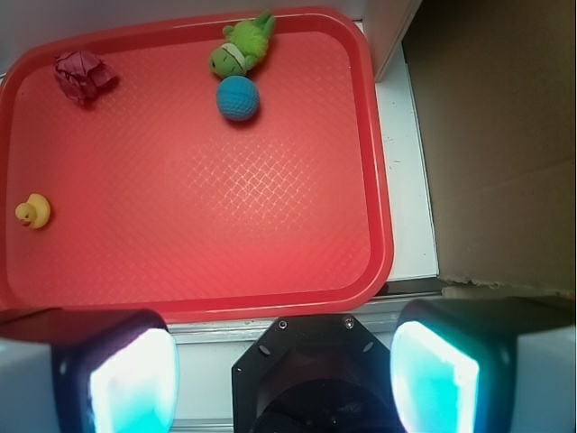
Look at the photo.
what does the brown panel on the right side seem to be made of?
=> it looks like it's made of cardboard.
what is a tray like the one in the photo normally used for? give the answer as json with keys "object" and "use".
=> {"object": "tray", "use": "holding or carrying things"}
Checking: how far is the surface at (326,279) from the yellow duck at pixel (33,212)? [millimeters] Reply in plain English.
=> Around 324 millimetres.
how far away is the surface at (61,88) from the camera in this shot
[millimeters] Reply in plain English.
=> Approximately 317 millimetres.
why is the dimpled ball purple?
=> the dimpled ball is actually blue, not purple.
Say the depth of the yellow duck at pixel (33,212). [millimeters] Reply in plain English.
=> 306 millimetres or so.
